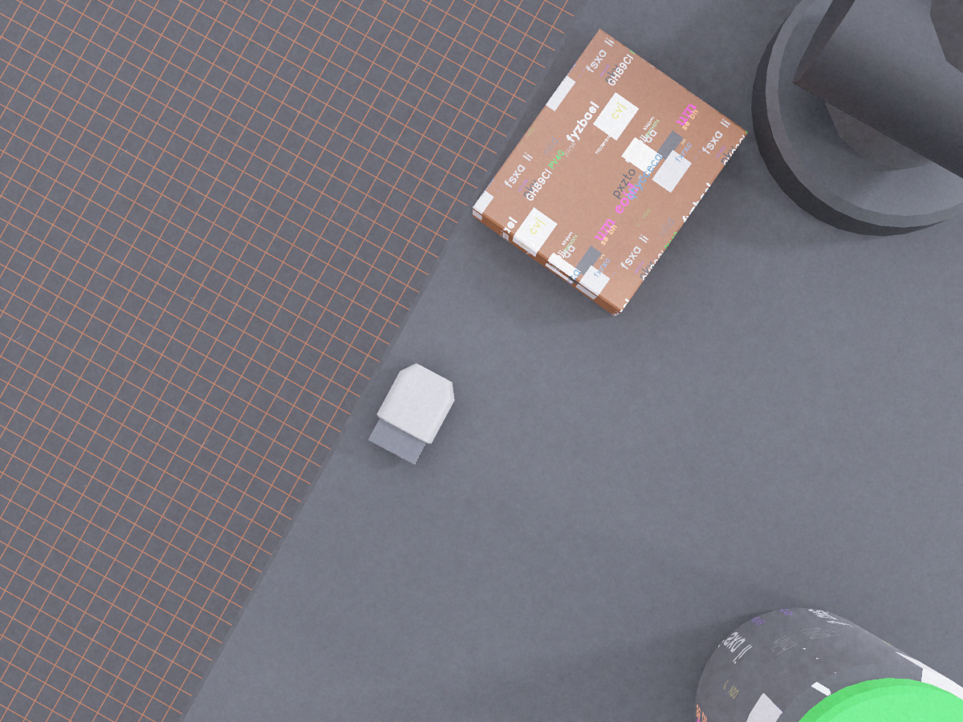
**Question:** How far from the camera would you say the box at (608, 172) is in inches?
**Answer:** 20.6

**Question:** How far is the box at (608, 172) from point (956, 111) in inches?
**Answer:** 5.7

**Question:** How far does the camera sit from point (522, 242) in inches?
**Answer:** 20.6

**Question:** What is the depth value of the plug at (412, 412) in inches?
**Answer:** 21.0

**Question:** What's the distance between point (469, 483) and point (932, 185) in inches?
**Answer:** 8.6

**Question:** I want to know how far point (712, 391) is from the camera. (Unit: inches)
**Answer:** 21.5

